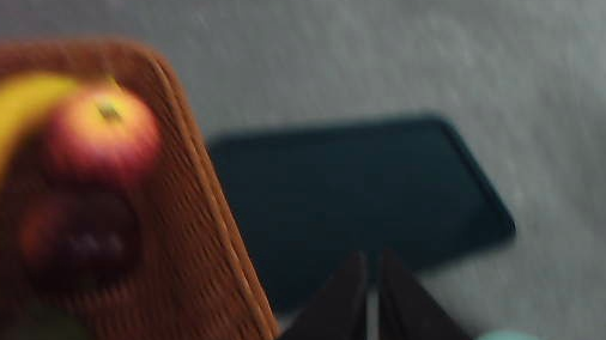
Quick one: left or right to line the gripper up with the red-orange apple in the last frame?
Left.
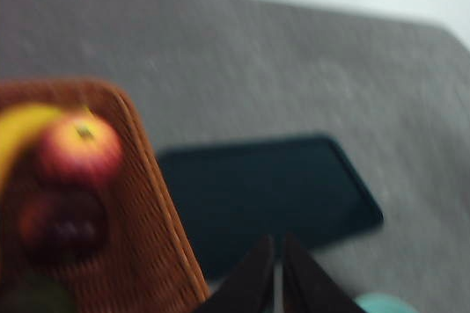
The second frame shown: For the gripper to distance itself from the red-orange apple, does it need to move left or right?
Right.
